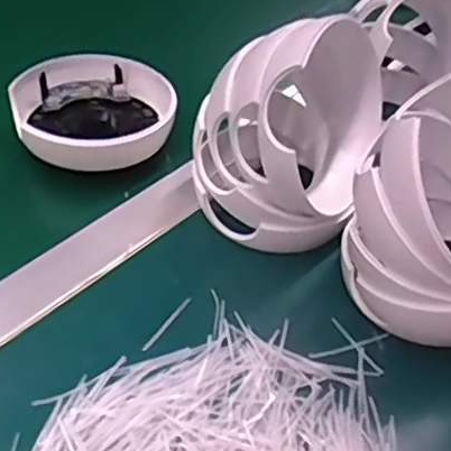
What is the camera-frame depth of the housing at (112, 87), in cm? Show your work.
Opposite edges: (9, 105), (178, 105)
Actual span across the line of sight ≈ 12.5 cm
Apparent span = 178 − 9 = 169 px
Focal length ≈ 690 px
Distance = focal length × actual span / apparent span = 690 × 12.5 / 169 = 51.0 cm
